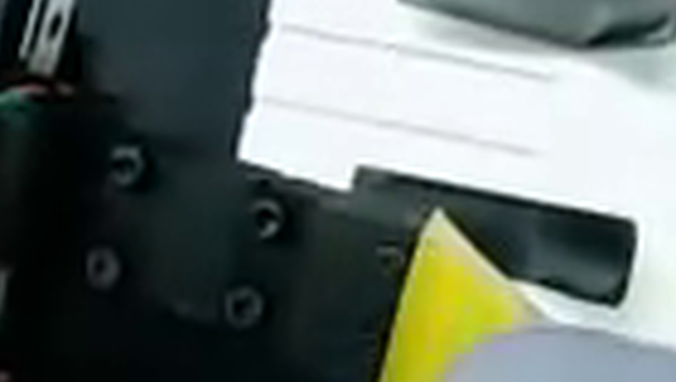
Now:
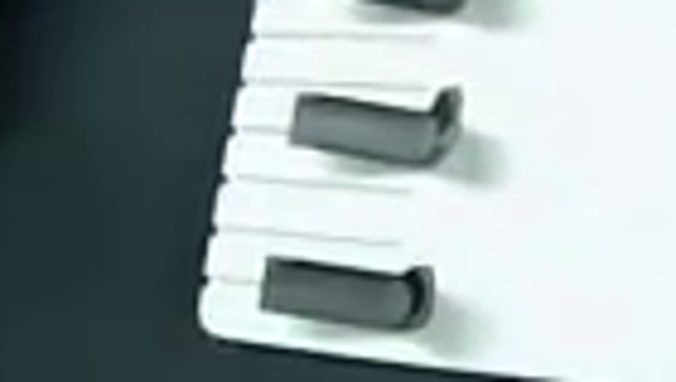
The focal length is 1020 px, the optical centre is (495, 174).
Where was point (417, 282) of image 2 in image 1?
[622, 240]
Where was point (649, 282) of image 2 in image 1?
out of view
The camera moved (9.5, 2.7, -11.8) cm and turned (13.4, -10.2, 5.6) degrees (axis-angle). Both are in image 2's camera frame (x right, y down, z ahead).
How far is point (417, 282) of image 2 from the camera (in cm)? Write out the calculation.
Match in image 1: (622, 240)
Lens distortion: small
With the camera's turn undone = (622, 240) rotated by (-13.4, 10.2, -5.6) degrees = (842, 473)
Parallax in x = 842 - 417 = 425 px
Pixels from centre = 842 - 495 = 347 px
Depth = (focal length × move right - pixels from centre × move ahead) / parallax = (1020 × 9.5 - 347 × (-11.8)) / 425 = (9690 - (-4094.6)) / 425 = 13784.6 / 425 = 32.4 cm
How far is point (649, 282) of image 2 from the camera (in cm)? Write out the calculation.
Match in image 1: out of view, so can't triangulate
Depth ≈ 34.6 cm
